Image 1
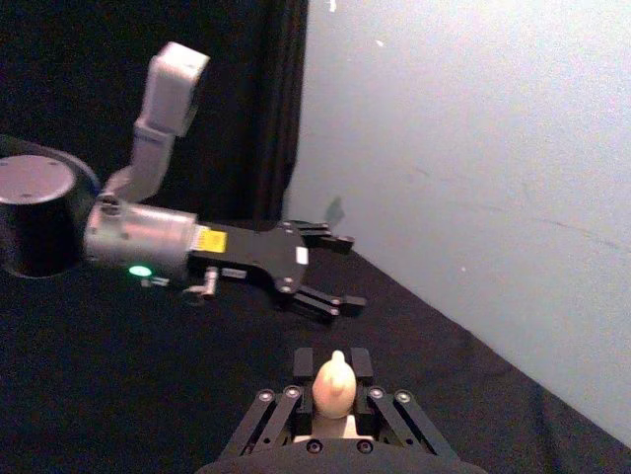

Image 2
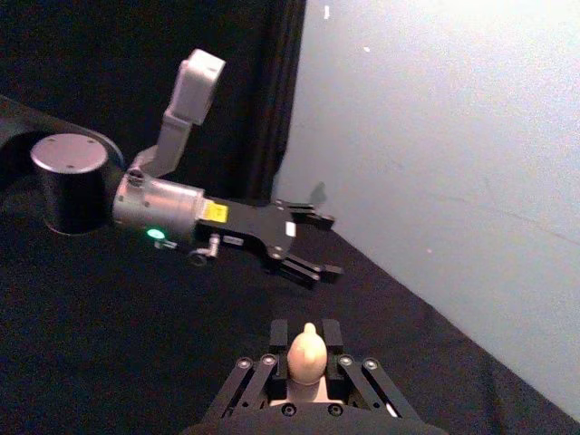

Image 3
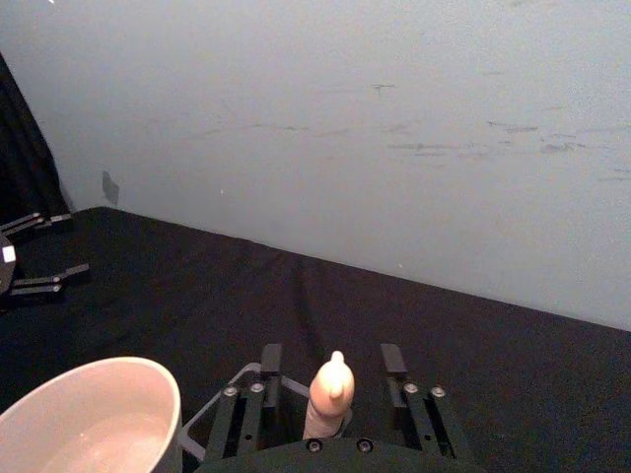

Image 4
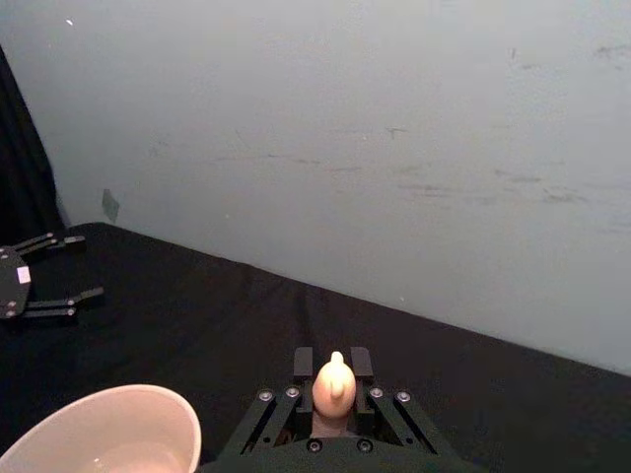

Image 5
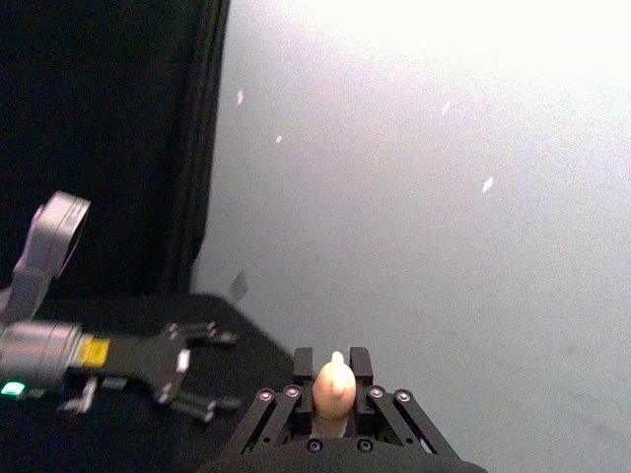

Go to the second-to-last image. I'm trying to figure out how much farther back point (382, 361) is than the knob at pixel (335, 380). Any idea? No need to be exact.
0.26 m
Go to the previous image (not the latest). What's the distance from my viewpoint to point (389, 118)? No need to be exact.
0.40 m
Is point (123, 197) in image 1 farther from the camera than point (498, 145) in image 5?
no
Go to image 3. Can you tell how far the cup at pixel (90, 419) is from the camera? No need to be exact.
0.29 m
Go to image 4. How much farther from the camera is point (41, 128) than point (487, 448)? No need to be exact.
0.51 m
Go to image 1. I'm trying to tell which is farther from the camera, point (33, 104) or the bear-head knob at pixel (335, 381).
point (33, 104)
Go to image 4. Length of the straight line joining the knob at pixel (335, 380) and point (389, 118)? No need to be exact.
0.32 m
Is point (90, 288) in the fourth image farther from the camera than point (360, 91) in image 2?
no
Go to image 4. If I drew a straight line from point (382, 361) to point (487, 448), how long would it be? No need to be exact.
0.12 m
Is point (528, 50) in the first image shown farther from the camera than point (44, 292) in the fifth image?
yes
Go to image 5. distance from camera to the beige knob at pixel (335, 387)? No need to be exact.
0.14 m
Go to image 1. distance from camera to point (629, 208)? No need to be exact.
0.37 m
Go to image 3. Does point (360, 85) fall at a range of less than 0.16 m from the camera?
no
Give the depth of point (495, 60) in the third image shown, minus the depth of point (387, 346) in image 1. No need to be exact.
-0.14 m
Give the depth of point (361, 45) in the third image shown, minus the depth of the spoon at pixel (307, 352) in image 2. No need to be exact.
0.24 m
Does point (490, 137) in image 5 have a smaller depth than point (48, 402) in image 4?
no
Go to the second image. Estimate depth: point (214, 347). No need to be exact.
0.37 m
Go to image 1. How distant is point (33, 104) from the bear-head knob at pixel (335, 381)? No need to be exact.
0.88 m
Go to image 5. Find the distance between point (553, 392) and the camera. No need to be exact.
0.38 m
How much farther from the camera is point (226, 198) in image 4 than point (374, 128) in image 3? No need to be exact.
0.18 m
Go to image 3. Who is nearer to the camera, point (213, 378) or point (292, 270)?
point (213, 378)
